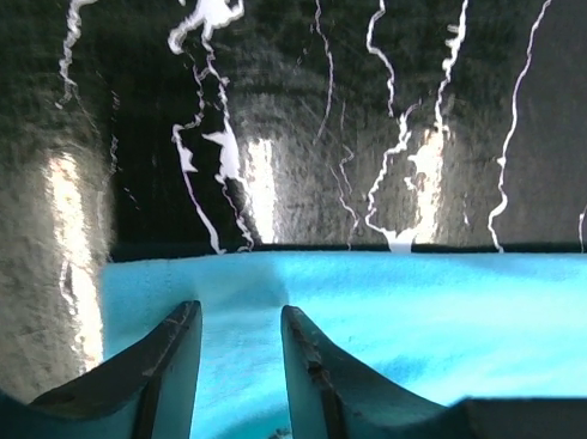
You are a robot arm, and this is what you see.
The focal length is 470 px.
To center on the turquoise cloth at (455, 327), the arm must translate right.
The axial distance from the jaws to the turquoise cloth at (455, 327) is 1.1 centimetres.
